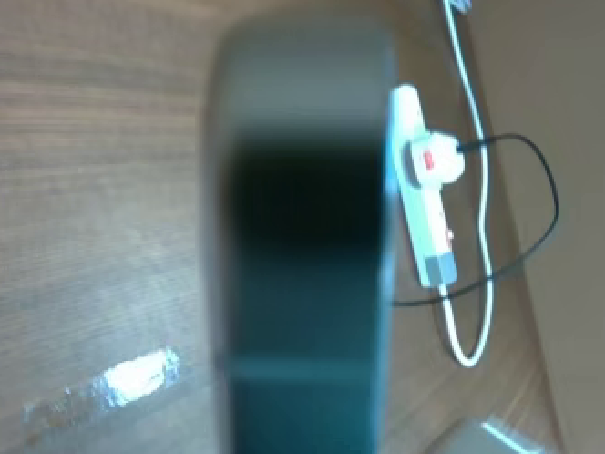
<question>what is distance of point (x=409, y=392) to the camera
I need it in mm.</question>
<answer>Somewhere near 520 millimetres.</answer>
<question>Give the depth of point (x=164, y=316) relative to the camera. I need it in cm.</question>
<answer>31.2 centimetres, roughly.</answer>
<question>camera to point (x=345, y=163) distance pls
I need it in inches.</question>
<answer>Depth: 1.7 inches.</answer>
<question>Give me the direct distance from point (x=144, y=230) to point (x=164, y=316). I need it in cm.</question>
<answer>4.7 centimetres or so.</answer>
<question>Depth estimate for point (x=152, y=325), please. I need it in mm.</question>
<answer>Around 304 millimetres.</answer>
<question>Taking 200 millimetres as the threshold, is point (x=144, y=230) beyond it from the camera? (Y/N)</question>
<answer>Y</answer>
